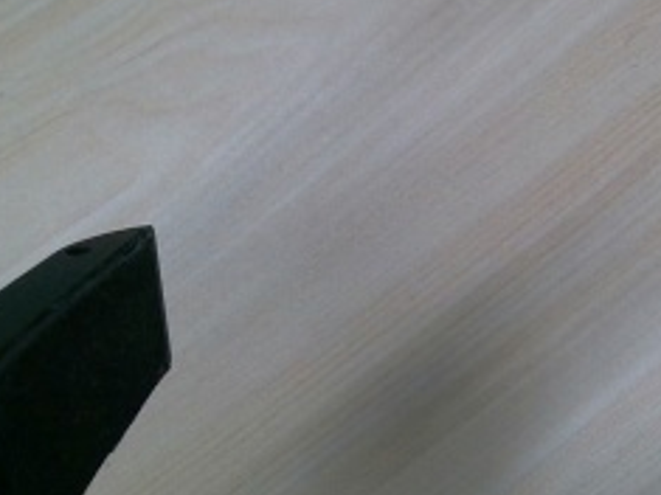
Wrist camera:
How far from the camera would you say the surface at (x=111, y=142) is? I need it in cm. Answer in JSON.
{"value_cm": 17.7}
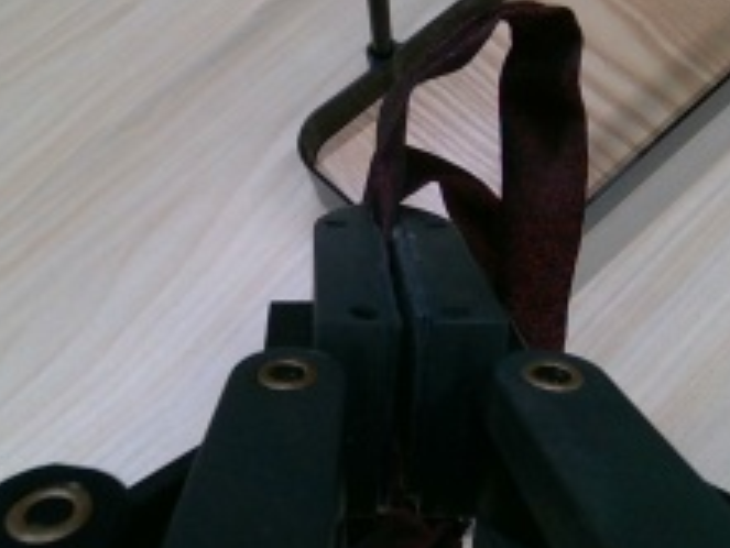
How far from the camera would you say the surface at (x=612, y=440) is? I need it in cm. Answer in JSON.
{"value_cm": 6.7}
